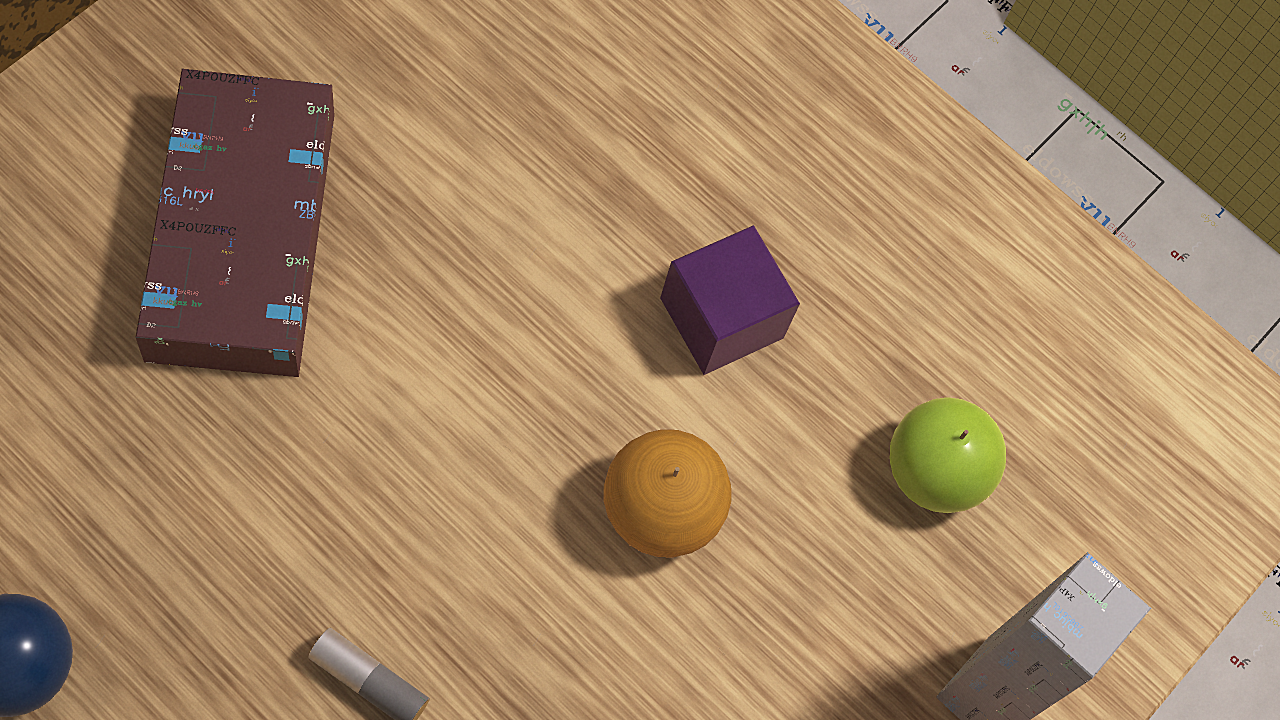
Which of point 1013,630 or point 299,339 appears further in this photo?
point 299,339

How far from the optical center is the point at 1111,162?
91.49 inches

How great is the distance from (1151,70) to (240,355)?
4.666 ft

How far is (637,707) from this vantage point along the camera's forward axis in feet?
3.636

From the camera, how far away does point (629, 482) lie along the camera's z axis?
109.4cm

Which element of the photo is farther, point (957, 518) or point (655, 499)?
point (957, 518)

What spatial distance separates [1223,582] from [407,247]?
0.544 m

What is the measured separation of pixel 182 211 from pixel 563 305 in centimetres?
23.7

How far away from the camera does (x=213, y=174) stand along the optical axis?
1.158 m

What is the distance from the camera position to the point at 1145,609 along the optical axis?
0.969 meters

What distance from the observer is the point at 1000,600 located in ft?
3.796

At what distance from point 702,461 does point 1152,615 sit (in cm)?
29.8

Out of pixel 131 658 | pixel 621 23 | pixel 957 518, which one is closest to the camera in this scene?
pixel 131 658

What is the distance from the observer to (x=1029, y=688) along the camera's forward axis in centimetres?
102.0

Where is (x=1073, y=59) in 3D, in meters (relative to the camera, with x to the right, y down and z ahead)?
(0.525, -0.364, 2.326)

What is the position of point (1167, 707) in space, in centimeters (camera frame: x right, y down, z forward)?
(57.0, 37.5, 207.7)

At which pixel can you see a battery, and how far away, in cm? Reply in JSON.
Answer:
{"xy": [367, 677], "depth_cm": 107.7}

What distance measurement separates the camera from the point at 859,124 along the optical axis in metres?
1.269
